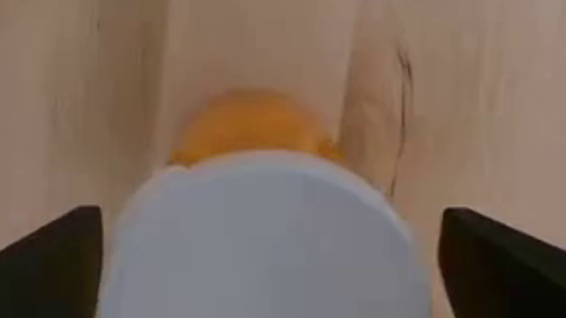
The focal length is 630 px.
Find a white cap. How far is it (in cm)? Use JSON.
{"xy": [266, 313], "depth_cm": 8.3}
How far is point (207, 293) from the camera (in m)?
0.082
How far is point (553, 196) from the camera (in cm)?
14.5
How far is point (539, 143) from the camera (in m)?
0.142
